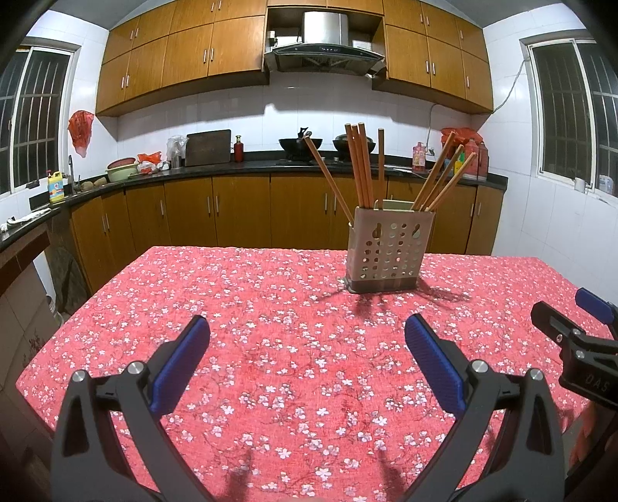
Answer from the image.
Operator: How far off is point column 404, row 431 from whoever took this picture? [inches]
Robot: 6.4
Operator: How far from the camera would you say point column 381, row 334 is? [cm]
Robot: 29.4
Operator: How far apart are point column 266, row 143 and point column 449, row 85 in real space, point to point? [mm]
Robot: 1673
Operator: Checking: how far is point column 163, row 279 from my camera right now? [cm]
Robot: 39.9
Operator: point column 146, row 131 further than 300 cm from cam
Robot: no
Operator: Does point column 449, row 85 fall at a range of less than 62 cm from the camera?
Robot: no
